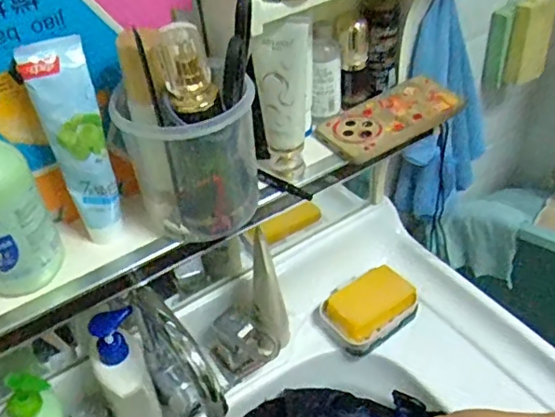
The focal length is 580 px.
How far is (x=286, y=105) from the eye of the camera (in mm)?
555

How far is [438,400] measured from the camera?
0.73 meters

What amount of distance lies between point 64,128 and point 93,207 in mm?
82

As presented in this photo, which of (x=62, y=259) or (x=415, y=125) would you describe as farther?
(x=415, y=125)

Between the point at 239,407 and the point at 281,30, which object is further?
the point at 239,407

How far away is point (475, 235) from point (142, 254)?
0.59m

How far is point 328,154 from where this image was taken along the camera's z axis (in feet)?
2.08

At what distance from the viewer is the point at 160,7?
1.655ft

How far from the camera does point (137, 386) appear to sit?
1.991 ft

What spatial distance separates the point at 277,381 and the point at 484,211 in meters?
0.41

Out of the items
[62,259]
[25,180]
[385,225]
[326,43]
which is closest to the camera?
[25,180]

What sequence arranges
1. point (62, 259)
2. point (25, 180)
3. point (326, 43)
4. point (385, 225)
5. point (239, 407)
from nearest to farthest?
point (25, 180), point (62, 259), point (326, 43), point (239, 407), point (385, 225)

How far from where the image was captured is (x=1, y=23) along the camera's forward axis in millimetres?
442

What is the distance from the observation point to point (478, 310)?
774mm

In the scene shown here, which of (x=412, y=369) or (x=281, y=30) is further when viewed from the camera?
(x=412, y=369)

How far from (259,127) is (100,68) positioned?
0.17 meters

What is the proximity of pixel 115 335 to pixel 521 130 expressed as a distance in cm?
81.5

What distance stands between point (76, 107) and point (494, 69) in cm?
72.1

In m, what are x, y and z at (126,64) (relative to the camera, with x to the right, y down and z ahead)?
(-0.120, -0.114, 0.460)

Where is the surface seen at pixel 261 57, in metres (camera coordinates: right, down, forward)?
(-0.015, -0.140, 0.535)

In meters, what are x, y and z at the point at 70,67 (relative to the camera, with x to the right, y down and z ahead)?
(-0.163, -0.111, 0.457)

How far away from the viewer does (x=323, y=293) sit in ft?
2.70

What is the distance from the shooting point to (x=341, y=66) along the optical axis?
2.137ft
